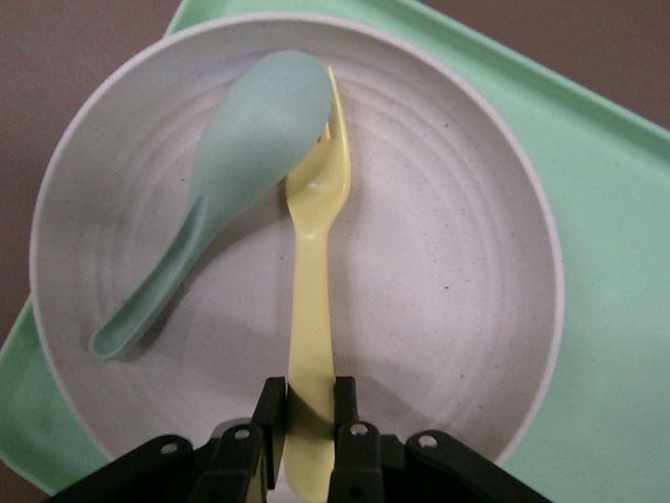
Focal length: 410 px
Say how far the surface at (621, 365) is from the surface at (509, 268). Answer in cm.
6.5 centimetres
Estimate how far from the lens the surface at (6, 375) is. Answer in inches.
7.5 inches
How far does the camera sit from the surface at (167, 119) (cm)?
16.6 centimetres
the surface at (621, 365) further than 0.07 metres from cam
Yep
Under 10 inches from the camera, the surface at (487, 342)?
Yep
